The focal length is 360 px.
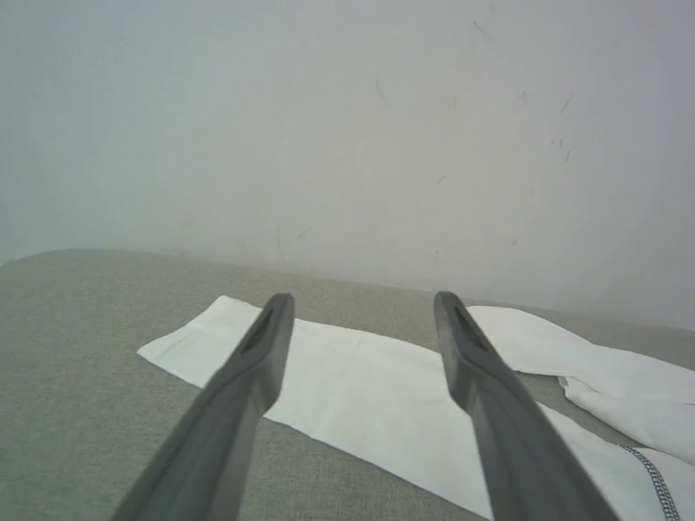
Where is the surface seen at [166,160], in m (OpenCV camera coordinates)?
(-0.267, -0.149, 0.546)

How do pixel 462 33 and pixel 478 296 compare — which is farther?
pixel 478 296

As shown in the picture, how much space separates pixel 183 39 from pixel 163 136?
0.442ft

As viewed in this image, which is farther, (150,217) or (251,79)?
(150,217)

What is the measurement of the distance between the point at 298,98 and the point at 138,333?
354 mm

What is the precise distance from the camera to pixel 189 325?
334 millimetres

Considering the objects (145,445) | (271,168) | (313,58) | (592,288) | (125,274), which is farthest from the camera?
(592,288)

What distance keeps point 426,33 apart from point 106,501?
0.547 m

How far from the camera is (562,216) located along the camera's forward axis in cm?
56.8

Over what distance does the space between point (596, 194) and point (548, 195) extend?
0.271 ft

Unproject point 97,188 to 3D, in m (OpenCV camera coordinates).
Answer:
(-0.384, -0.111, 0.571)

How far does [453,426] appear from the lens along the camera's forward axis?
0.879 ft

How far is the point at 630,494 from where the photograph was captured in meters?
0.216

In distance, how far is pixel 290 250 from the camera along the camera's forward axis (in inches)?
24.18

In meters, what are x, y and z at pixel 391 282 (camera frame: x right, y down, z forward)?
(0.078, 0.040, 0.638)

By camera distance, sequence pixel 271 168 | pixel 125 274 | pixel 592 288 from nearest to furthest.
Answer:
pixel 125 274, pixel 271 168, pixel 592 288

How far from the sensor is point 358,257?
0.617m

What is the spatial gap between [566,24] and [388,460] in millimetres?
554

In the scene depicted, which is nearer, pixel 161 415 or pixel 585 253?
pixel 161 415

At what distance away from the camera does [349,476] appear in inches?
8.99

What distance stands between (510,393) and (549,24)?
551 millimetres

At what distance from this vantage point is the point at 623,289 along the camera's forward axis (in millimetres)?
636

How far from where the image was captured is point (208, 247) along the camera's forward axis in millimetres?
616
